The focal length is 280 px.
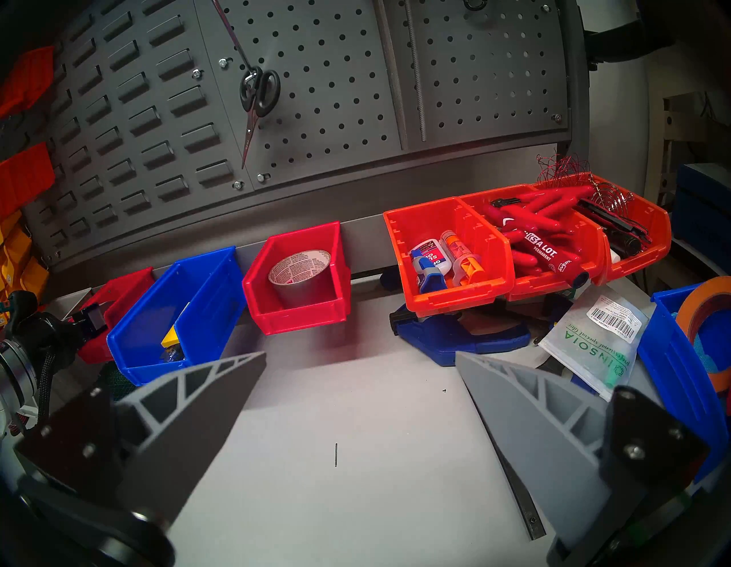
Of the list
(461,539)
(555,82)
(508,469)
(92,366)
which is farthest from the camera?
(92,366)

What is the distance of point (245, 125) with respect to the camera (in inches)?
13.28

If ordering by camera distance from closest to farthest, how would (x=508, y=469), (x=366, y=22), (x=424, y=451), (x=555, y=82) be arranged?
(x=508, y=469) → (x=424, y=451) → (x=366, y=22) → (x=555, y=82)

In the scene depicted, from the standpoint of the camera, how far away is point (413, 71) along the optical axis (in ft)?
1.016

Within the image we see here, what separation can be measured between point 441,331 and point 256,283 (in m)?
0.231

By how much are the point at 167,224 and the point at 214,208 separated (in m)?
0.088

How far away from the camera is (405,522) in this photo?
0.673 ft

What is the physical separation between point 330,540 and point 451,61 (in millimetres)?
519

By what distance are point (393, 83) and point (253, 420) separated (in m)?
0.447

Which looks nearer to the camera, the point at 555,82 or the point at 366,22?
the point at 366,22

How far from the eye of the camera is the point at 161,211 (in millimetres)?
391

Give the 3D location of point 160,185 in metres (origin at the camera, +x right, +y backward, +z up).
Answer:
(-0.293, -0.371, 0.140)

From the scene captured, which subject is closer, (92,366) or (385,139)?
(385,139)

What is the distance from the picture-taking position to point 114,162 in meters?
0.346

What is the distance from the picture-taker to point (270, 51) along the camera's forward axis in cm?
29.4

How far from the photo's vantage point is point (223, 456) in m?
0.290

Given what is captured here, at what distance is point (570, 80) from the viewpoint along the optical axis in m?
0.307

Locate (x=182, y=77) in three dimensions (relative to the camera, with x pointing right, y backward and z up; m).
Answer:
(-0.227, -0.300, 0.260)

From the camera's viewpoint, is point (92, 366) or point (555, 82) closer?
point (555, 82)

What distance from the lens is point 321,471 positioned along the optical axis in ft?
0.849

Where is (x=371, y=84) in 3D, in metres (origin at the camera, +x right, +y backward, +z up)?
(0.013, -0.319, 0.242)

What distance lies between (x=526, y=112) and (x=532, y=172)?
0.572 feet

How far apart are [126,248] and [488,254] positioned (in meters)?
0.672
